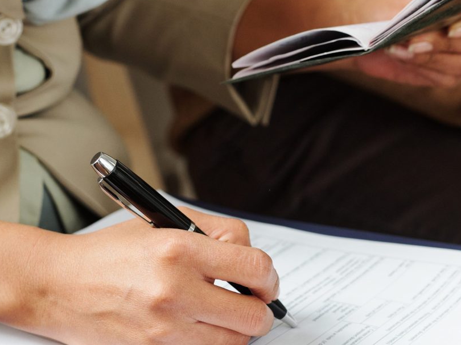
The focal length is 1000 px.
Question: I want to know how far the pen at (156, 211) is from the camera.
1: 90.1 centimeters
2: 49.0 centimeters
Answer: 2

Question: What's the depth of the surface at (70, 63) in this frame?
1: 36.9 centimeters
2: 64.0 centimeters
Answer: 2

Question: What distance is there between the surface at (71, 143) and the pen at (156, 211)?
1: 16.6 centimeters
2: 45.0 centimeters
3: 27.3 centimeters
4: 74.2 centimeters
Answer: 1

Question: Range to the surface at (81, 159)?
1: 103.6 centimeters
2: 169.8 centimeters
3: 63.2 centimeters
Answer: 3

